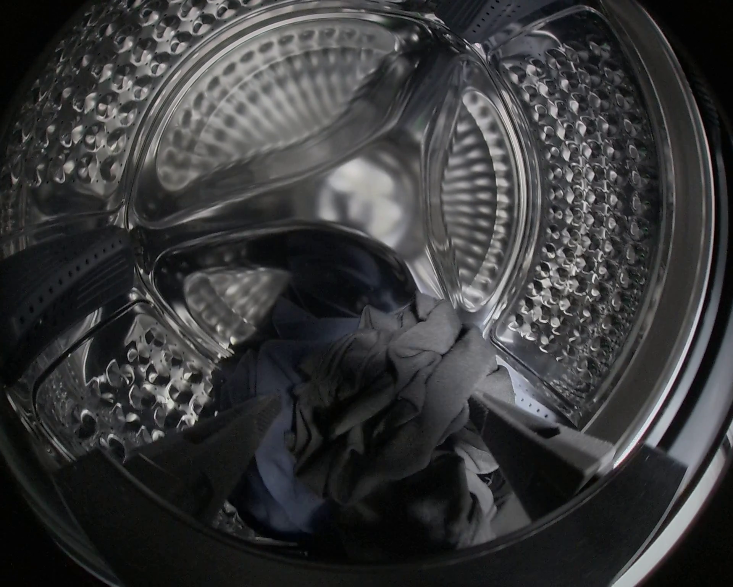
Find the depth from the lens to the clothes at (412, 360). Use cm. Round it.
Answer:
10cm
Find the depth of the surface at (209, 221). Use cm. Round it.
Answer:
14cm
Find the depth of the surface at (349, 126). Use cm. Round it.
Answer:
13cm
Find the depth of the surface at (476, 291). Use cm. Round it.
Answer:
26cm
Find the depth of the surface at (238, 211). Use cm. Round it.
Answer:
15cm
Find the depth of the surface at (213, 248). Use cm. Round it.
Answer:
15cm
